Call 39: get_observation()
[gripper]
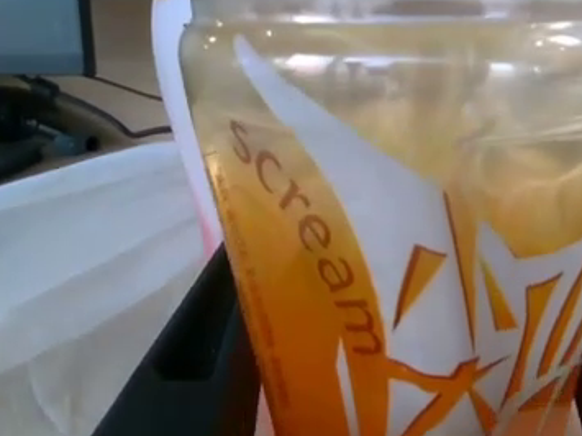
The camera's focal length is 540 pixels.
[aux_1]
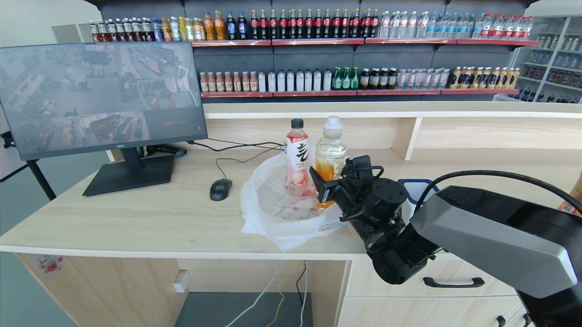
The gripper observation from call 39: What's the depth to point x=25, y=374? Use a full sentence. The camera sees point x=25, y=374 at a depth of 248 mm.
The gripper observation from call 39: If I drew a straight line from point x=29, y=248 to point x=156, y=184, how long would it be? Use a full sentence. From point x=29, y=248 to point x=156, y=184 it is 55 mm.
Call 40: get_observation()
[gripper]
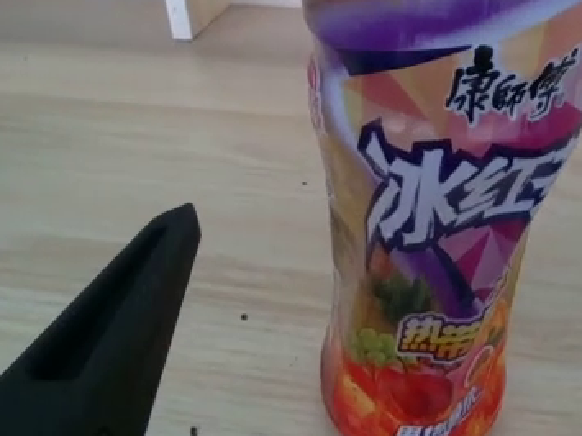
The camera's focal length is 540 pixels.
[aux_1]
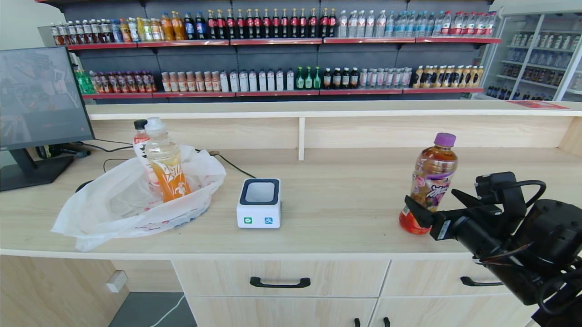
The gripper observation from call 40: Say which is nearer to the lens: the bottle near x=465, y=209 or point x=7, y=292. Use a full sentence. Of the bottle near x=465, y=209 and point x=7, y=292, the one in front from the camera's view is the bottle near x=465, y=209.
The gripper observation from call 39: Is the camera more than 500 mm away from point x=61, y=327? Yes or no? no
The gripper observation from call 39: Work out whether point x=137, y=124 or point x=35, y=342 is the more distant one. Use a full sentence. Comparing point x=137, y=124 with point x=35, y=342, the object at greater depth is point x=137, y=124.
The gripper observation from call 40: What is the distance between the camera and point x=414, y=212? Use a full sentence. From where the picture was taken, point x=414, y=212 is about 100 mm away.
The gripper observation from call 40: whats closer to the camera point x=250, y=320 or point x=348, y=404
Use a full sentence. The nearer to the camera, of point x=250, y=320 and point x=348, y=404, is point x=348, y=404.
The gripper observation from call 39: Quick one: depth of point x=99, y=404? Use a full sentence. The camera's distance to point x=99, y=404 comes out to 237 mm.
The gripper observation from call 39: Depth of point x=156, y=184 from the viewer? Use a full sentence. Point x=156, y=184 is at a depth of 246 mm.
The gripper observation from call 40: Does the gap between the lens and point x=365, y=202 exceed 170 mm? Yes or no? no
